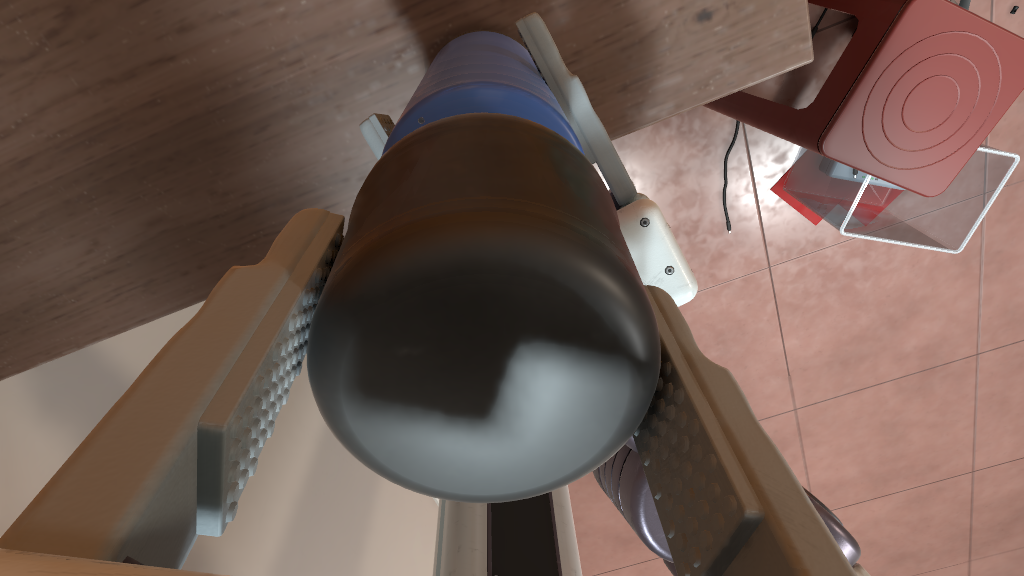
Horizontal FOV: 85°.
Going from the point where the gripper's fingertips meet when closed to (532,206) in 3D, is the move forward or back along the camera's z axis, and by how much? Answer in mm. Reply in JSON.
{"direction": "back", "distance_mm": 49}

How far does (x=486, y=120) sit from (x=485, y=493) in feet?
0.28

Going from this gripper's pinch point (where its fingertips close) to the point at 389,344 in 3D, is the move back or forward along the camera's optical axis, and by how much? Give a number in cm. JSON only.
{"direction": "back", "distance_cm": 4.9}

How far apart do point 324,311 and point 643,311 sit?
0.06 metres

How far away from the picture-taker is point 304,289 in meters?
0.10

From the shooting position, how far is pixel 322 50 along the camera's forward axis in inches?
13.83

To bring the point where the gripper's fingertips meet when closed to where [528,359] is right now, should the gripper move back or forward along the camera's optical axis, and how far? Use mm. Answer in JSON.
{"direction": "back", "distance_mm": 46}

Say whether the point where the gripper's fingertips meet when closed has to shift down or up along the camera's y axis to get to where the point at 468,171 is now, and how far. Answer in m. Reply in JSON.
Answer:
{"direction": "up", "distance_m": 0.020}

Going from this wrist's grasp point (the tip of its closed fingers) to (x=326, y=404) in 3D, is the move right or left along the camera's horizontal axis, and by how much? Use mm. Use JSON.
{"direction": "left", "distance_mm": 28}

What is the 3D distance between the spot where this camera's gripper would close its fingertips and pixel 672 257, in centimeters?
12.9

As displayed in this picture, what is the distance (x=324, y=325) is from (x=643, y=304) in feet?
0.18

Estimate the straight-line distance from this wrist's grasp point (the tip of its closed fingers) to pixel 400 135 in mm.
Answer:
71

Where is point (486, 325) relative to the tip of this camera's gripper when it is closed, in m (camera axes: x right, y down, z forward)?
(0.003, 0.009, -0.050)

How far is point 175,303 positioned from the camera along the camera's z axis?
0.44 meters

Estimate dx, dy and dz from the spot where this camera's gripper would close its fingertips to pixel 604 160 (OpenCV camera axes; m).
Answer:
(0.049, -0.055, 0.105)

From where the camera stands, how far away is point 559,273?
92 mm

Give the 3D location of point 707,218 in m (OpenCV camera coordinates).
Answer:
(0.445, -0.158, 1.271)

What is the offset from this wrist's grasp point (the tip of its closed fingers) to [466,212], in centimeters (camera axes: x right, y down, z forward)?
(-0.1, -1.0, -5.3)

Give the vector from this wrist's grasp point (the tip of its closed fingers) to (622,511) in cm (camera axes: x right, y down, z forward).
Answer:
(6.3, 11.6, 13.7)

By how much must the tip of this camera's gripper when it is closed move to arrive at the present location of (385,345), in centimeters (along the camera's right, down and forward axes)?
(-1.5, 1.3, -4.9)
